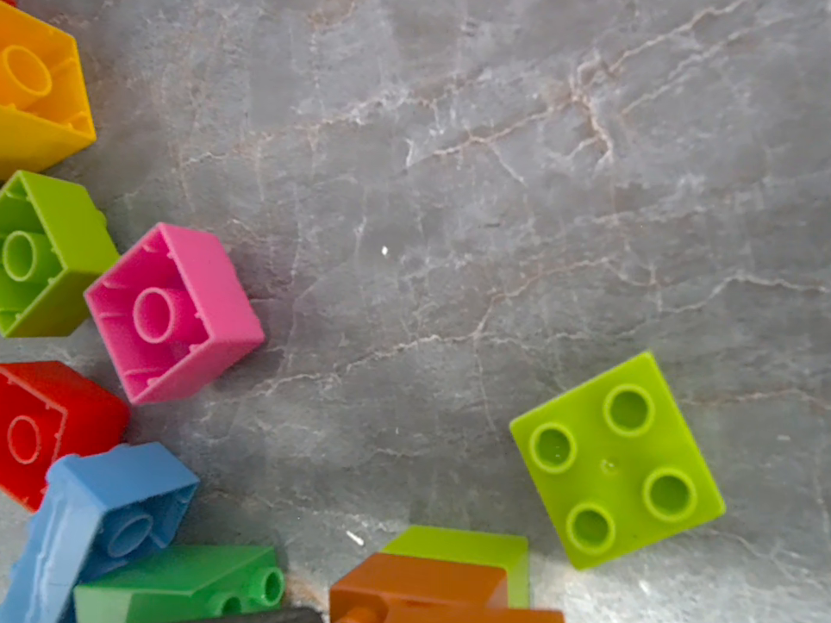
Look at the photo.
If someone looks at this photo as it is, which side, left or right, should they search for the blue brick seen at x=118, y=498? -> left
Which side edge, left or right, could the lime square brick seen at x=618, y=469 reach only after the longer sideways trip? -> left
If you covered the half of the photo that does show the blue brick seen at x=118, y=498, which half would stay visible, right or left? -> right
